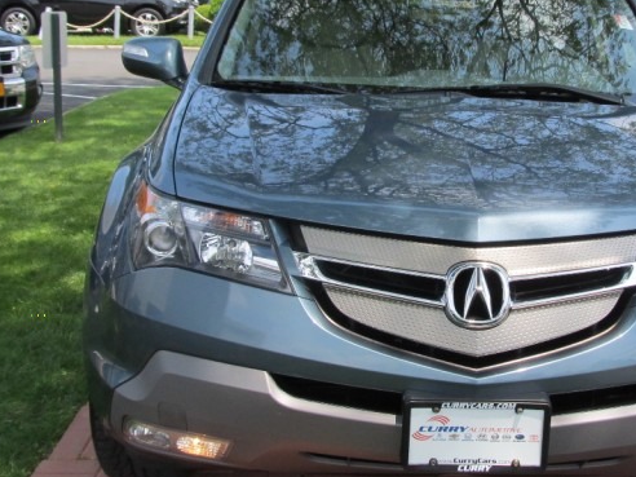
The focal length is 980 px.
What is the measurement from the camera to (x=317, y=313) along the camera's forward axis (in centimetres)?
250

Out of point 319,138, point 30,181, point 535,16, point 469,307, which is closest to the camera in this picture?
point 469,307

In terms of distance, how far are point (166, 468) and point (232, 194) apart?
0.97 m

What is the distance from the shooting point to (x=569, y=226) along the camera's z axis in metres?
2.46

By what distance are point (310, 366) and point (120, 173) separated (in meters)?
1.20

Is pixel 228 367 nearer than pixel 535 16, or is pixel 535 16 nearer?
pixel 228 367

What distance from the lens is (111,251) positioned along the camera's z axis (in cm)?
285

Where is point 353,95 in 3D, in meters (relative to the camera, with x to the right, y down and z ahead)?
(0.12, -0.49, 3.31)

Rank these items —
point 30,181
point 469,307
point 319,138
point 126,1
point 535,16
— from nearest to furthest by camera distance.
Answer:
point 469,307 < point 319,138 < point 535,16 < point 30,181 < point 126,1

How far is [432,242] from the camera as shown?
244 centimetres

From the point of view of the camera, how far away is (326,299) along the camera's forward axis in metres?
2.52

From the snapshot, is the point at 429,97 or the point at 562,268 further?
the point at 429,97

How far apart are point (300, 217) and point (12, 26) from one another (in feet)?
70.4

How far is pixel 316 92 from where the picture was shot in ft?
11.0

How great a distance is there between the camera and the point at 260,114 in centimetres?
312

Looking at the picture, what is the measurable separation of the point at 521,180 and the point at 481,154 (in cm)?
20

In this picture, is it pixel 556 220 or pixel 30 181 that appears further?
pixel 30 181

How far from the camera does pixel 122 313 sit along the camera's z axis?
8.81ft

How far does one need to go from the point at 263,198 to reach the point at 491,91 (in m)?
1.12

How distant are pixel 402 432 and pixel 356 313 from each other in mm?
315

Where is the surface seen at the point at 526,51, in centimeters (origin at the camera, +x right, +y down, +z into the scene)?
(78, -70, 358)

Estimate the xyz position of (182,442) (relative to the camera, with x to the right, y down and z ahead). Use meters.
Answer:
(-0.34, 0.53, 2.65)

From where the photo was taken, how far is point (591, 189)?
2581mm
